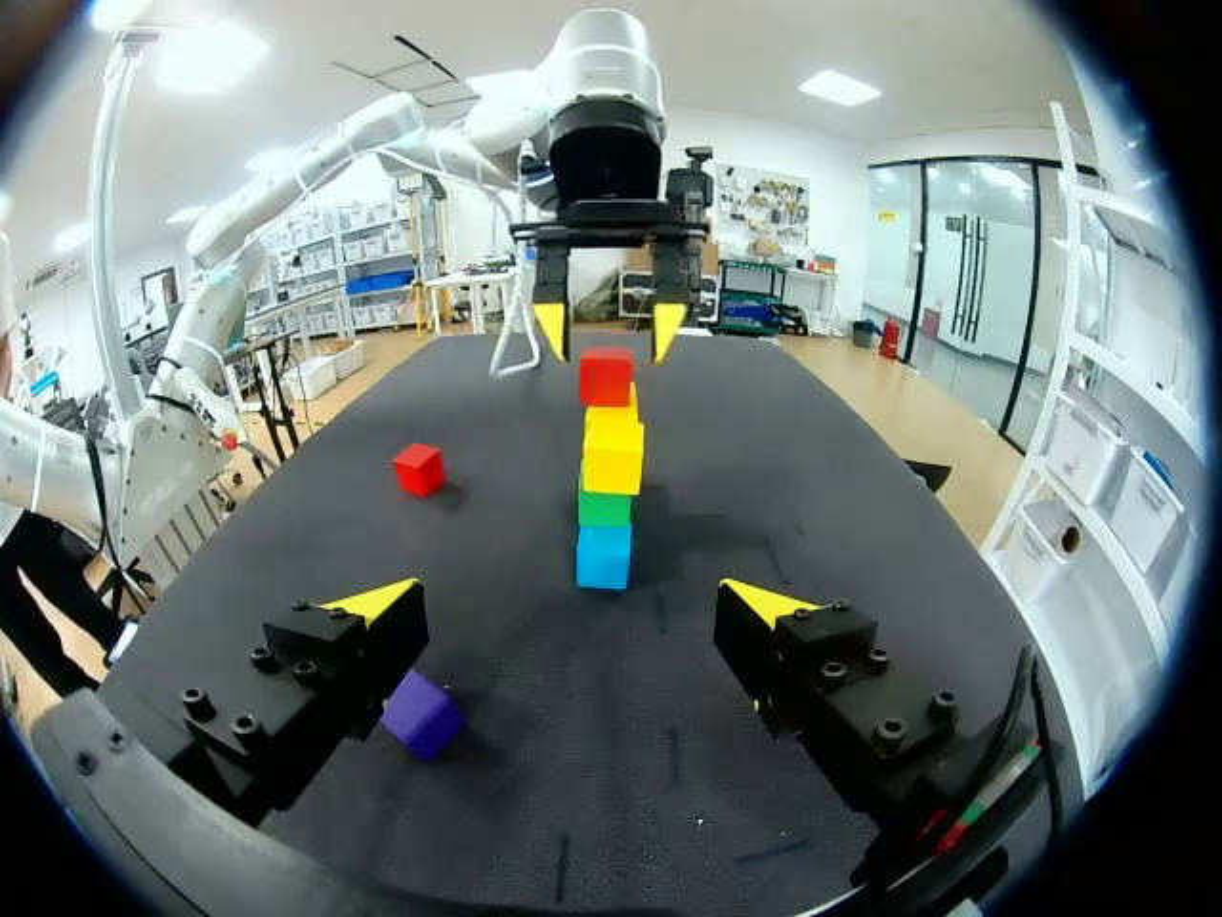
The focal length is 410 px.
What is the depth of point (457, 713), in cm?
14.6
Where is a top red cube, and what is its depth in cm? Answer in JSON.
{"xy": [606, 373], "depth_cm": 23.3}
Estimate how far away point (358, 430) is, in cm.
41.9
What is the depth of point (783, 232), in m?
3.775
